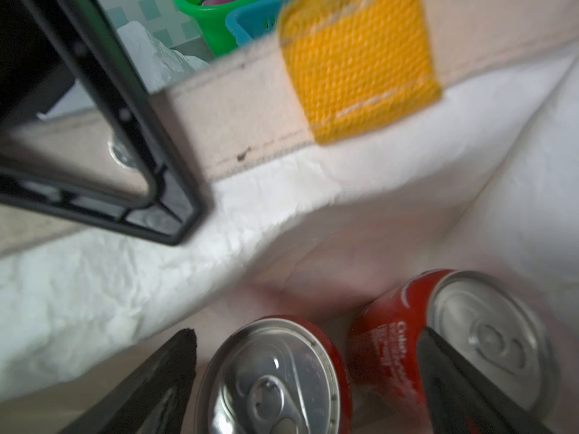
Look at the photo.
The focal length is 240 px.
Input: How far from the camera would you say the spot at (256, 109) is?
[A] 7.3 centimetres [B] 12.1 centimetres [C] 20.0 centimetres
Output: A
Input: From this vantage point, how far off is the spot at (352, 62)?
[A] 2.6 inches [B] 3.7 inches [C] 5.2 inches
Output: A
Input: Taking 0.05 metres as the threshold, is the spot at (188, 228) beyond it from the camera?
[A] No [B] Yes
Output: B
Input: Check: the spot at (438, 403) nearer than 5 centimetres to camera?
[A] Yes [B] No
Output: B
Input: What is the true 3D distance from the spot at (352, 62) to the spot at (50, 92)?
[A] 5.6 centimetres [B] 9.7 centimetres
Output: B
